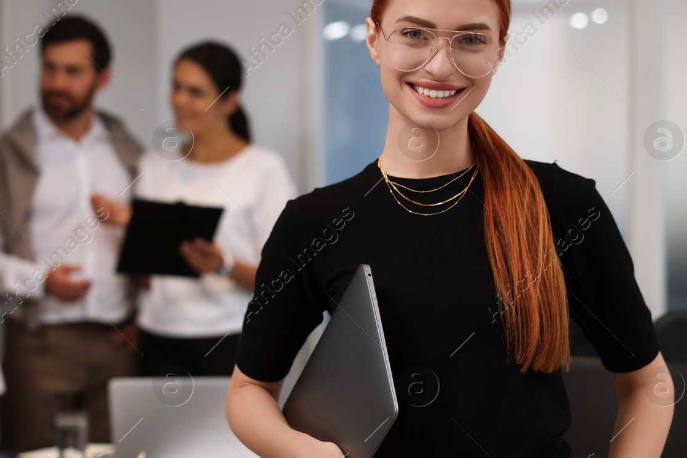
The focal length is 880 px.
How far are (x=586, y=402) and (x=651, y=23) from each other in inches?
103

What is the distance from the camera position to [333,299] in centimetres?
107

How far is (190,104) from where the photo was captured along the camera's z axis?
3598mm

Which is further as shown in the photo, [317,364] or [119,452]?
[119,452]

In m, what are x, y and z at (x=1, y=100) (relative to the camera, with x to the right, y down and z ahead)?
(-1.72, -0.64, 4.37)

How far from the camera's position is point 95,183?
3.67 m

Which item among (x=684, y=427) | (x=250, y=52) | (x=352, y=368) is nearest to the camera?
(x=352, y=368)

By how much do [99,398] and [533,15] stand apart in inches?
99.4

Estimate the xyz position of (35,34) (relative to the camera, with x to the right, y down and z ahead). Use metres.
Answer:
(-1.52, -0.96, 4.32)

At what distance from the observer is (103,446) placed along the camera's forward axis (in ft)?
8.11

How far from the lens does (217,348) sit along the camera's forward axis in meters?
3.44

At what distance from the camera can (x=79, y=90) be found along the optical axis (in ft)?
11.9

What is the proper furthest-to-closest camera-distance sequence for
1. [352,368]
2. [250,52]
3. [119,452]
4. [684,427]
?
[250,52]
[119,452]
[684,427]
[352,368]

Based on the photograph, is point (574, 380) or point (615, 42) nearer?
point (574, 380)

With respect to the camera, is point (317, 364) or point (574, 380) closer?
point (317, 364)

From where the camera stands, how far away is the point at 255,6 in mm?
4275

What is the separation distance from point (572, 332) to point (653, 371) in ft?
3.61

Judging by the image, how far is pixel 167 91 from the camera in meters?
4.30

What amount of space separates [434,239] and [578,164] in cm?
303

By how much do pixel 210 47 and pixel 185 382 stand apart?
6.37 feet

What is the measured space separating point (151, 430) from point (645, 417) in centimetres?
132

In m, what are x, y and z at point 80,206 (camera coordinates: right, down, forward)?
(-1.09, -0.09, 3.61)

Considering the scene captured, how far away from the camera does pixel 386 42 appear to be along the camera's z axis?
1.04 metres
